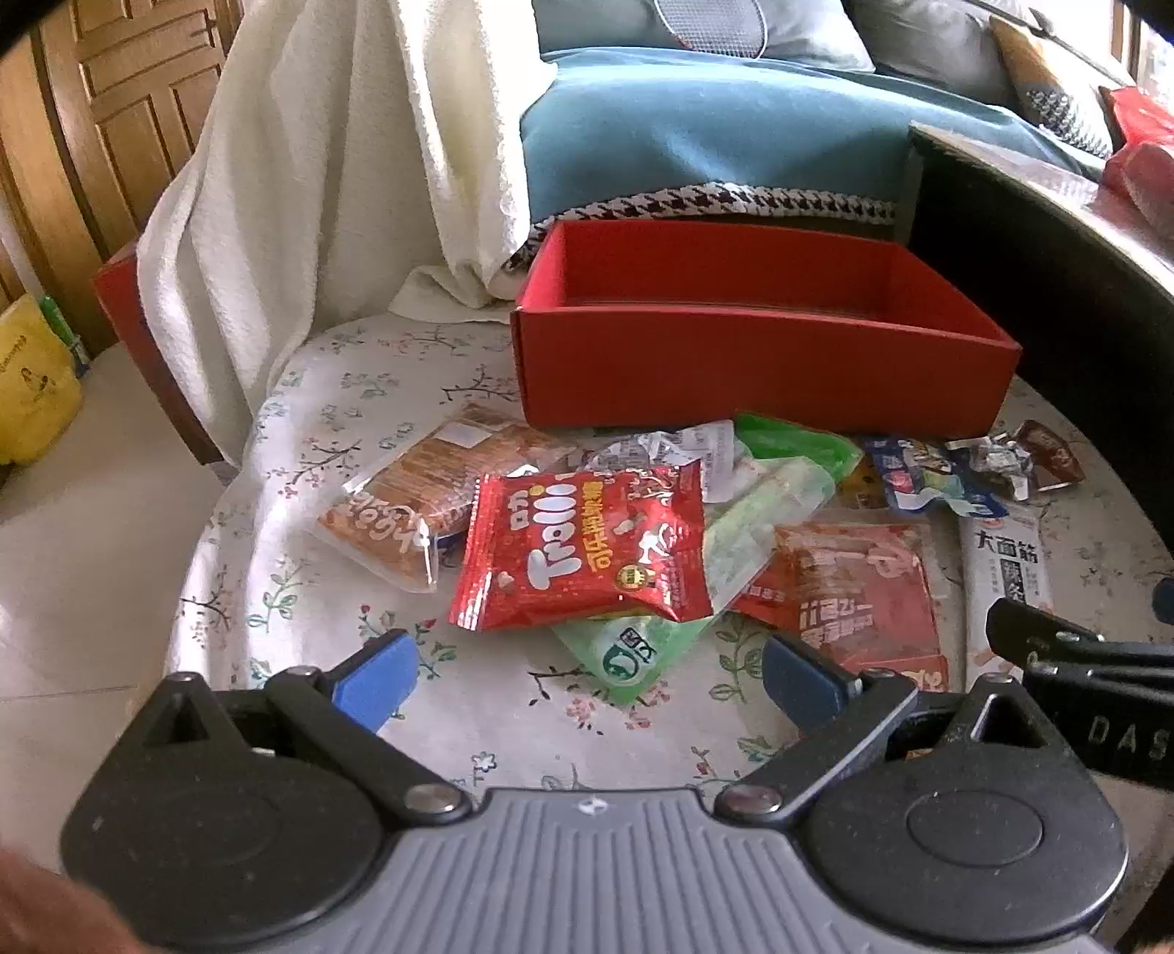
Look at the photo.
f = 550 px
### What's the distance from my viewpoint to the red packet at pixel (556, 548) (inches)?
8.7 in.

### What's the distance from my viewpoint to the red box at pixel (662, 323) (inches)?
9.8 in.

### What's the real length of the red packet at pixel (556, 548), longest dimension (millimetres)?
100 mm.

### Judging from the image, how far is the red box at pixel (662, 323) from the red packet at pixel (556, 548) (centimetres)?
11.8 cm.

